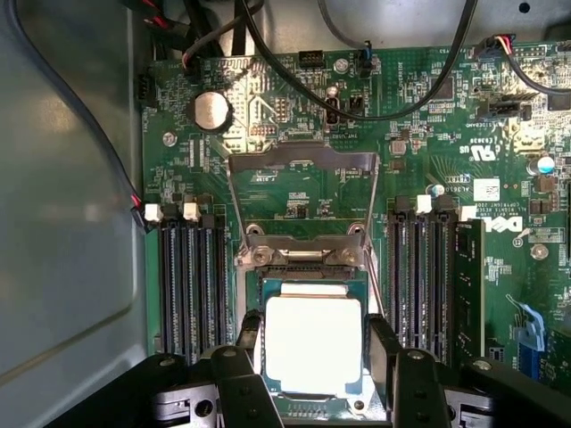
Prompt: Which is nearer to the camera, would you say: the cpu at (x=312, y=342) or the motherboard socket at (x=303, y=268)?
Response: the cpu

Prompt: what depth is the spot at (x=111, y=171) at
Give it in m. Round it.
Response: 0.17 meters

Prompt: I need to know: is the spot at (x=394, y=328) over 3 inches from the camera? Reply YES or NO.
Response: YES

